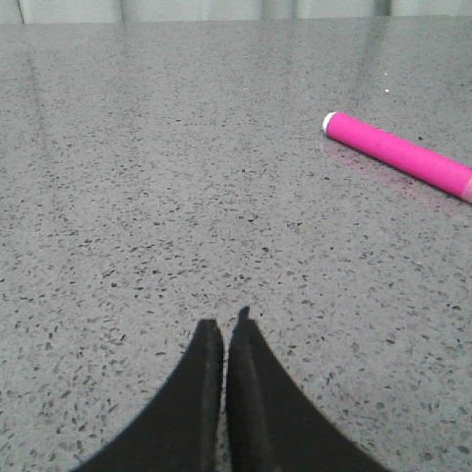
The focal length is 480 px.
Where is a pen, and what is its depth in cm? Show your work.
Pixel: (458, 179)
Opposite edges: (427, 182), (440, 154)
Apparent span = √((440 − 427)² + (182 − 154)²) = 31 px
Real span ≈ 1.6 cm
Distance = focal length × real span ÷ apparent span = 480 × 1.6 ÷ 31 = 24.8 cm
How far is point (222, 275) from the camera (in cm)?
20.1
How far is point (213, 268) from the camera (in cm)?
20.4
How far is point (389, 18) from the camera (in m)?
0.561
